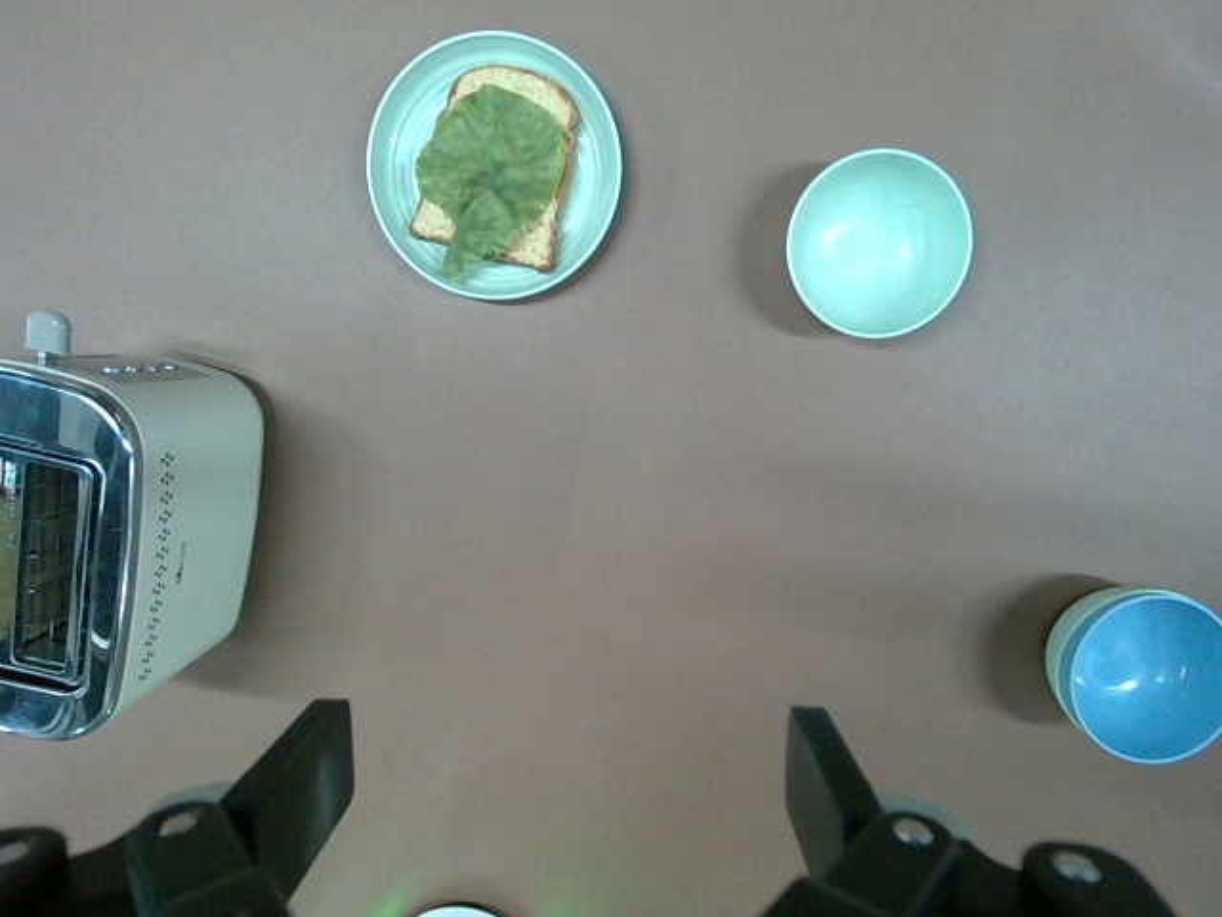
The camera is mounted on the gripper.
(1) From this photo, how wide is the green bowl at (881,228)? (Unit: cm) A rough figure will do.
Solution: 13
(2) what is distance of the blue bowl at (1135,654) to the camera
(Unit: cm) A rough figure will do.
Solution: 61
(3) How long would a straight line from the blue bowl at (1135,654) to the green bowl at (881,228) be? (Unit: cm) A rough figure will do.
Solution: 41
